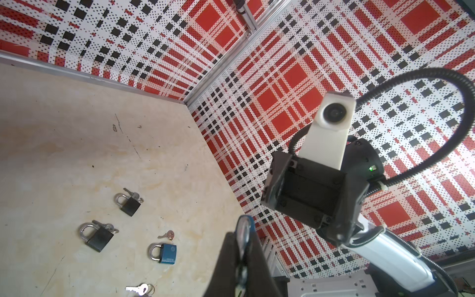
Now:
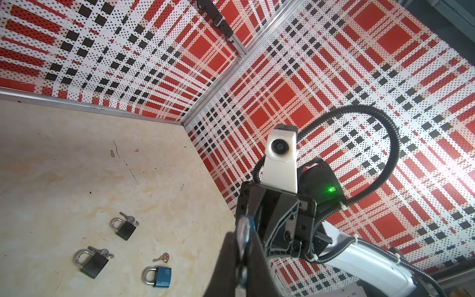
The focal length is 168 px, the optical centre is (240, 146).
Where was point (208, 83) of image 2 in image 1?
[214, 60]
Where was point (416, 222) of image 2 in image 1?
[422, 212]
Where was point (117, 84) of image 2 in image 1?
[118, 54]
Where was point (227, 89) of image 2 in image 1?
[234, 68]
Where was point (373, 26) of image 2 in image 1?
[398, 2]
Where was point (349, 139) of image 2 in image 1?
[361, 125]
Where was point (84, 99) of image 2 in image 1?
[83, 68]
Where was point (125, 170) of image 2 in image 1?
[128, 146]
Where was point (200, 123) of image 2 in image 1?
[204, 103]
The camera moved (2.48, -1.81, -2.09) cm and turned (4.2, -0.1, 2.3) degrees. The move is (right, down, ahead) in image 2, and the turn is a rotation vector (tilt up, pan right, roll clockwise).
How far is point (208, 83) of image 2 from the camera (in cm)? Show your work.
Match in image 1: (214, 60)
Lens distortion: small, but non-square pixels can throw off triangulation
Depth ≈ 80.5 cm
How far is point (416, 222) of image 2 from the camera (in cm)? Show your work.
Match in image 1: (422, 212)
Lens distortion: small, but non-square pixels can throw off triangulation
Depth ≈ 55.9 cm
